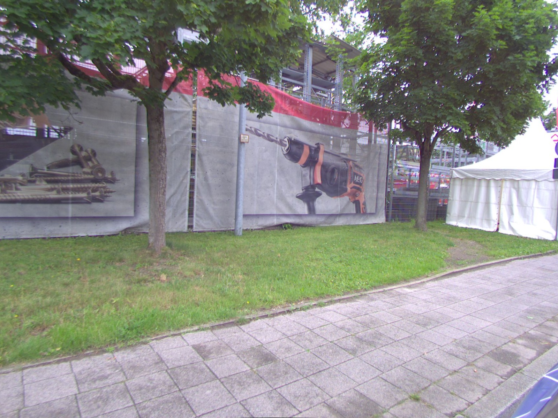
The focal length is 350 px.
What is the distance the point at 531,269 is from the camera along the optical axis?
7.12 meters

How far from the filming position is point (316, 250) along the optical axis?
286 inches

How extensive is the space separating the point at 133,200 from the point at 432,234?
8277 millimetres

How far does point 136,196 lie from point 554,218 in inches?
511

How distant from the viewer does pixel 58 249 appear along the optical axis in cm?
589

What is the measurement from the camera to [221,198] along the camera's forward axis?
9253mm

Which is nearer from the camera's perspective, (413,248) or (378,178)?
(413,248)

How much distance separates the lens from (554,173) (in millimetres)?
11576

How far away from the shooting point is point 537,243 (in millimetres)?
10021

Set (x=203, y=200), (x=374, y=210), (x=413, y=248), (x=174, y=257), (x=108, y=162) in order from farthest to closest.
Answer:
(x=374, y=210) → (x=203, y=200) → (x=413, y=248) → (x=108, y=162) → (x=174, y=257)

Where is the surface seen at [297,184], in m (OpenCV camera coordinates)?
(0.57, -0.74, 10.75)

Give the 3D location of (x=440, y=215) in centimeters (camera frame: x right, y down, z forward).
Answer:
(742, 26, 1595)

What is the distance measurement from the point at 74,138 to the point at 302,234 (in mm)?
5722

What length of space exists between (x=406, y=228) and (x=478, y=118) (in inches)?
146

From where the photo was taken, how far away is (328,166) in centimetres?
1148

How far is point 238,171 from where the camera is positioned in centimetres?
876

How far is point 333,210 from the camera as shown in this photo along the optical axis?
38.5 feet

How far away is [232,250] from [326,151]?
230 inches

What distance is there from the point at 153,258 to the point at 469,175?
12720 mm

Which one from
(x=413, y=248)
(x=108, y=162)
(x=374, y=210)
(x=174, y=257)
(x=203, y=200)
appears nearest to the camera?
(x=174, y=257)

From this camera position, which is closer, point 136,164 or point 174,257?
point 174,257

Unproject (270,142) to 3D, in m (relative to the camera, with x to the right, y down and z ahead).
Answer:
(-0.25, -1.87, 10.06)

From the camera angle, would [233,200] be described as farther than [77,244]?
Yes
